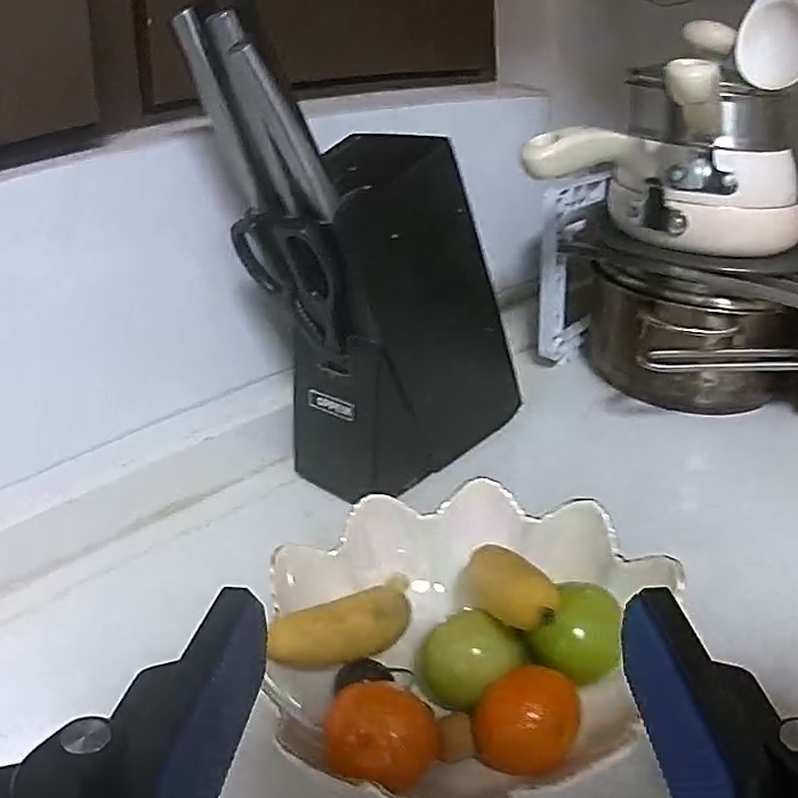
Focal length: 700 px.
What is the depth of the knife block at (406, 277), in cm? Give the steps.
Actual span ≈ 23.7 cm
Endpoints: (406, 135), (406, 489)
Span in pixels = 489 − 135 = 354 px
Distance from the camera = focal length × actual span ÷ span in pixels = 700 × 23.7 ÷ 354 = 46.9 cm
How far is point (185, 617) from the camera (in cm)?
38.4
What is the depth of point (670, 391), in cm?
56.8
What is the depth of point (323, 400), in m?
0.462
